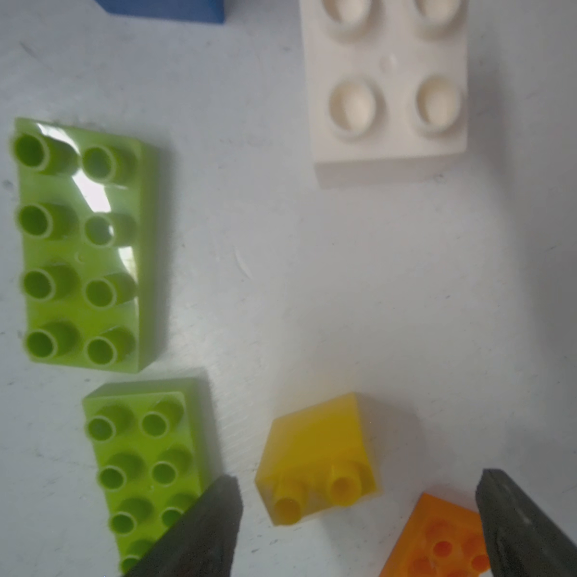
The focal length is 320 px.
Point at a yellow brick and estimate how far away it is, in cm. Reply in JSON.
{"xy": [318, 464], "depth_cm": 8.9}
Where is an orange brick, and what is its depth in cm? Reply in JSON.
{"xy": [439, 540], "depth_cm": 11.7}
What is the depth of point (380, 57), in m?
0.06
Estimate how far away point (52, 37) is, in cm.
8.8
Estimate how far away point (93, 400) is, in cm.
10.1
